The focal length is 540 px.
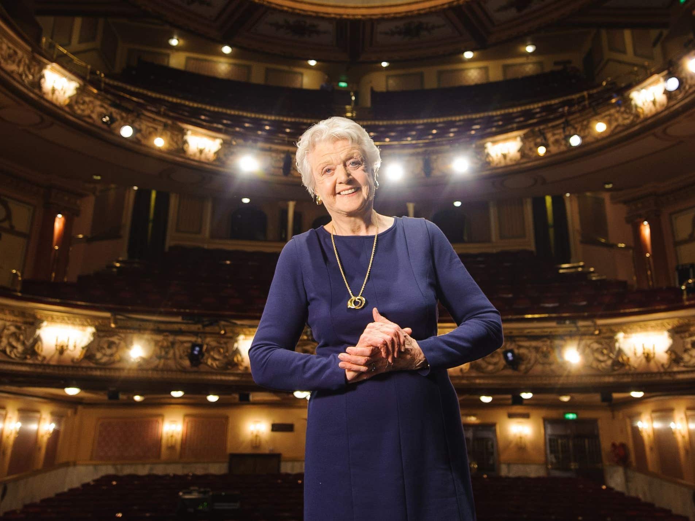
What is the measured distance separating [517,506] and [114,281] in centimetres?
883

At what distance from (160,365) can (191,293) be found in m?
2.22

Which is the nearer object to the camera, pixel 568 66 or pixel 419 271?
pixel 419 271

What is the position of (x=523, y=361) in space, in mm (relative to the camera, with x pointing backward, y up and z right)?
(-8744, -1621, 2837)

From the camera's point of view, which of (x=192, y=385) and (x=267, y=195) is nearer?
(x=192, y=385)

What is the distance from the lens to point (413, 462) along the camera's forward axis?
0.97 metres

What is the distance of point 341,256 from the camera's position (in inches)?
46.5

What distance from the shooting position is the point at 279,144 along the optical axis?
38.7 feet

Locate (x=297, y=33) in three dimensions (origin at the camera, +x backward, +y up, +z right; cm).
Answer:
(-1381, 576, -127)

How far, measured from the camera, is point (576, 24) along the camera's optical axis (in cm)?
1299

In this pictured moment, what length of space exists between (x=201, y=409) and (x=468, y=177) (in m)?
8.23

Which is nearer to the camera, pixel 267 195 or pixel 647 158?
pixel 647 158

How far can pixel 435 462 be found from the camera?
984 mm

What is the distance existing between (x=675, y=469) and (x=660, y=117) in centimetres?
633

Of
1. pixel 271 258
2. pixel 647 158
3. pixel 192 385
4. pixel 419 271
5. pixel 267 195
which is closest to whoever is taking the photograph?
pixel 419 271

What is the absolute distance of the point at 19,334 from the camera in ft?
24.6

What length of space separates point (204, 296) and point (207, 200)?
748 cm

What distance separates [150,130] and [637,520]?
33.9 feet

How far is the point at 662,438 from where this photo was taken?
34.5ft

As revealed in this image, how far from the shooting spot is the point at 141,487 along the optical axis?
975 centimetres

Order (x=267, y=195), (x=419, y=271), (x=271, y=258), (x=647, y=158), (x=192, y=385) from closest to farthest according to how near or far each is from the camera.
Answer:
(x=419, y=271)
(x=192, y=385)
(x=647, y=158)
(x=267, y=195)
(x=271, y=258)

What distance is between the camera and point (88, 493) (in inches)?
359

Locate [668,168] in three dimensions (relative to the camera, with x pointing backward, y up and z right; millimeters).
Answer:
(-11217, 1908, 6639)
